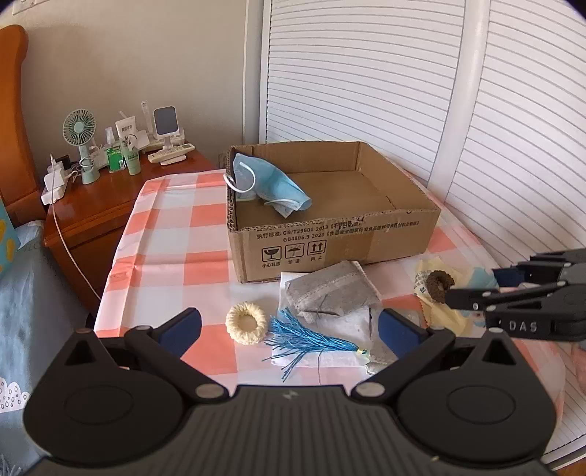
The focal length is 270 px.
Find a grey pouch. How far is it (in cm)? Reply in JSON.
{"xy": [338, 290], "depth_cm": 28.1}
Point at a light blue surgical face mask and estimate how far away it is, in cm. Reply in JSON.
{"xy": [253, 172], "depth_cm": 32.3}
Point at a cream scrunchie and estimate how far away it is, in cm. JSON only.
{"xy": [247, 338], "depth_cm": 24.6}
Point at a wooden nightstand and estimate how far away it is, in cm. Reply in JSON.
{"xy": [94, 212], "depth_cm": 50.0}
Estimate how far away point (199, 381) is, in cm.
6.2
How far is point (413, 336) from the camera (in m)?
0.100
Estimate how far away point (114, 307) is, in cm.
26.6
